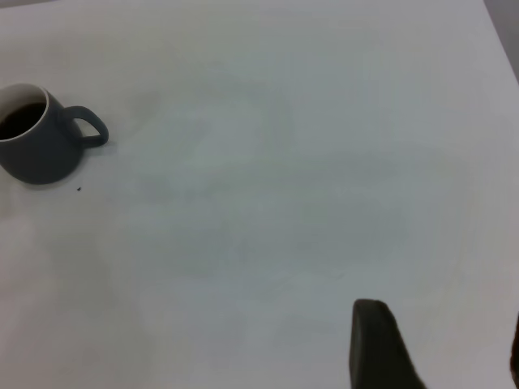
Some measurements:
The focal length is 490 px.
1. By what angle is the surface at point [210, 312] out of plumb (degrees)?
90
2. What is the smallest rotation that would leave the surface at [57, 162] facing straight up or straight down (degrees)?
88
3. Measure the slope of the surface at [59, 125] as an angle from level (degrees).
85
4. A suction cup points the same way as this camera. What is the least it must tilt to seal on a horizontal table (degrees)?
29
